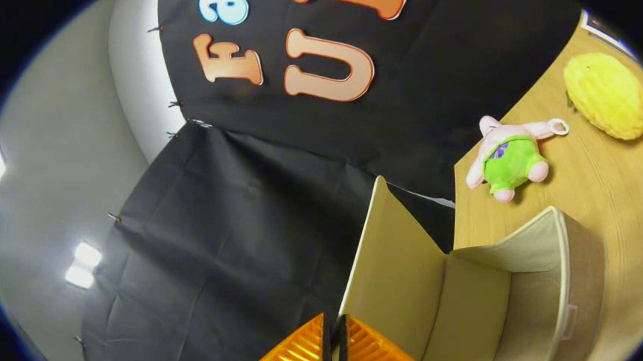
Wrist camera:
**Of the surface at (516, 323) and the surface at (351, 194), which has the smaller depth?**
the surface at (516, 323)

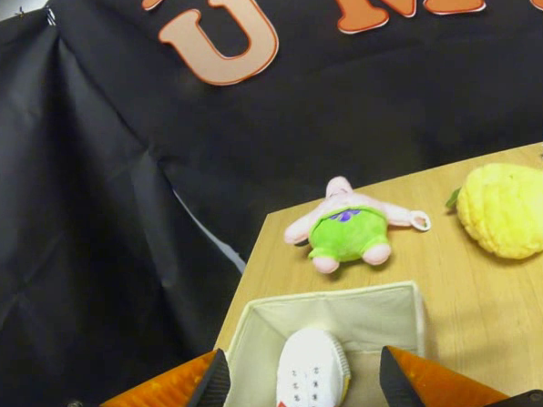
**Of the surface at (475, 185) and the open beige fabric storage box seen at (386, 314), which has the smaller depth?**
the open beige fabric storage box seen at (386, 314)

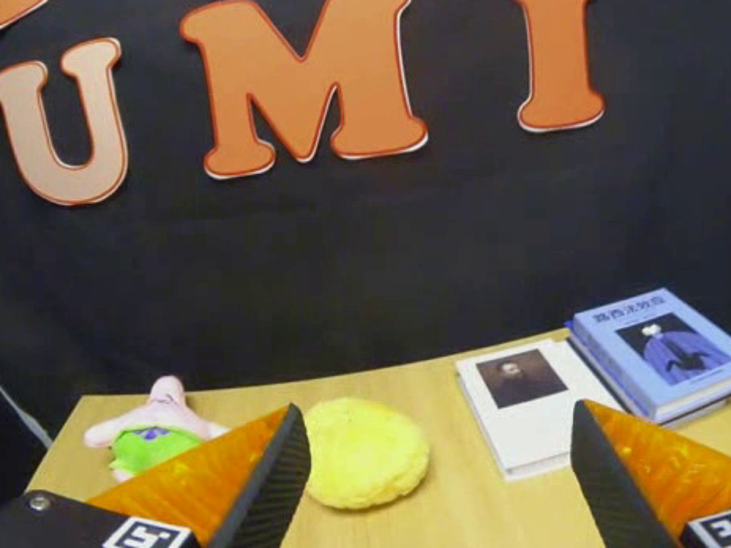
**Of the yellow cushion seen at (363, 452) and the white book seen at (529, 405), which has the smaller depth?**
the yellow cushion

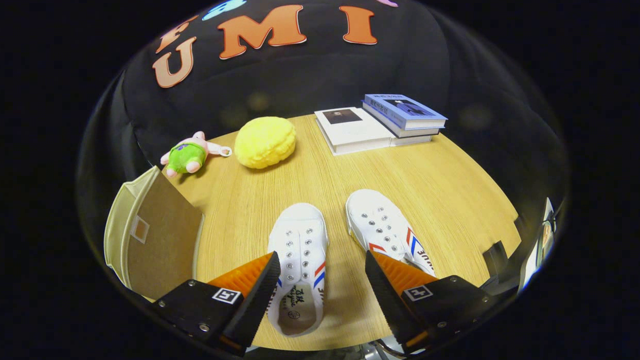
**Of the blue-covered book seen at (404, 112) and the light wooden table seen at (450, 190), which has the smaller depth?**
the light wooden table

